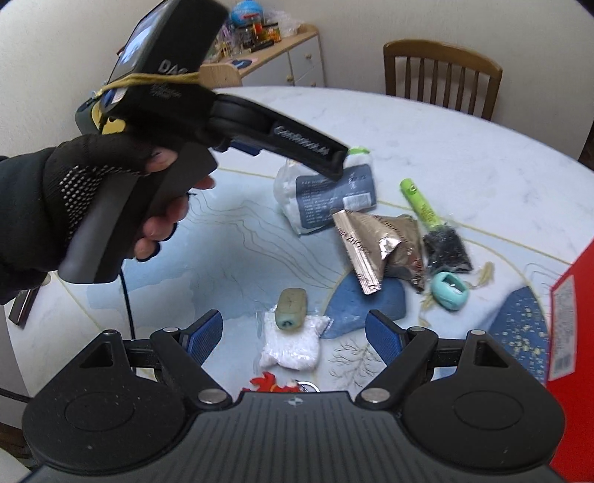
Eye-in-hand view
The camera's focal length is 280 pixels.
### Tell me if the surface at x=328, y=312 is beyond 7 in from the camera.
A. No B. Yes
B

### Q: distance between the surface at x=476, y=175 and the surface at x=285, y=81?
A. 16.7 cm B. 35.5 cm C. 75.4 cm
C

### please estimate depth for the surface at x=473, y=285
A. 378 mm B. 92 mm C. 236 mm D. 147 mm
C

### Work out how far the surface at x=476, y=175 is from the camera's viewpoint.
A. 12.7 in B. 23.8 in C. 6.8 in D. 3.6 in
A

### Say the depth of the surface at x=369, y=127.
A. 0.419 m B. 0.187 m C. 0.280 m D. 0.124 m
A

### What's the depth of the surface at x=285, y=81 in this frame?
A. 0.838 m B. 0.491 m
A

